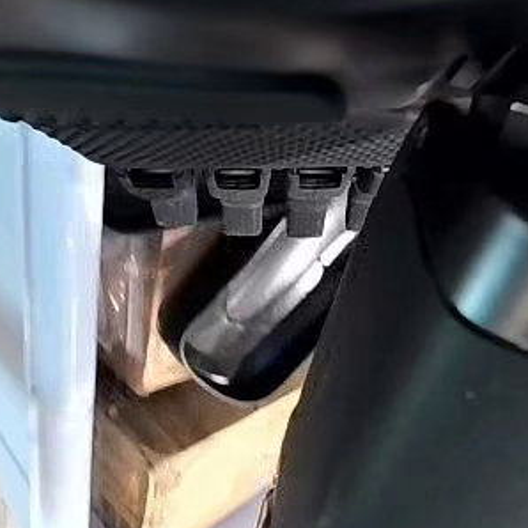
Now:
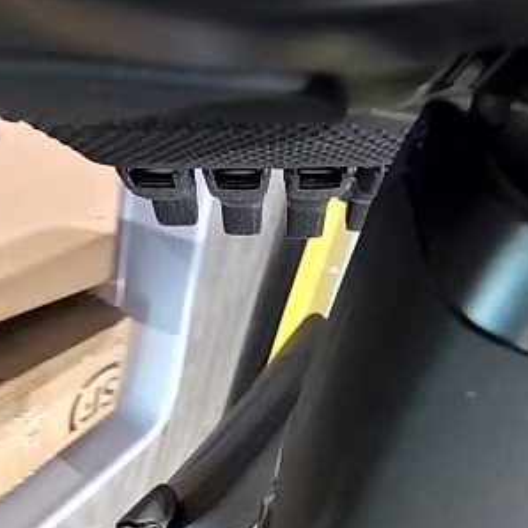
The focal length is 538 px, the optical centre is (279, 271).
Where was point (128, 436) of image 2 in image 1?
hidden
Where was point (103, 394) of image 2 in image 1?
hidden
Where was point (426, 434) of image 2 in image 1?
on the gripper
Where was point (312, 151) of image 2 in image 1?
on the gripper
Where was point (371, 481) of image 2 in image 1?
on the gripper
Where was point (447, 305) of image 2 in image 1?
on the gripper
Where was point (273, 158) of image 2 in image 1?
on the gripper
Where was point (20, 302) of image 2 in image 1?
hidden
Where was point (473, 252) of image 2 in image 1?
on the gripper
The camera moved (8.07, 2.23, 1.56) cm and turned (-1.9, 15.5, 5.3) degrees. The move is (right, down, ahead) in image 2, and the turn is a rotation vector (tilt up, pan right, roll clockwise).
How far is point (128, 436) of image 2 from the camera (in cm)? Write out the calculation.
Same point in image 1: hidden, so can't triangulate
Depth ≈ 58.0 cm
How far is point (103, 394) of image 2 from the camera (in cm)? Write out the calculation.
Same point in image 1: hidden, so can't triangulate
Depth ≈ 54.8 cm
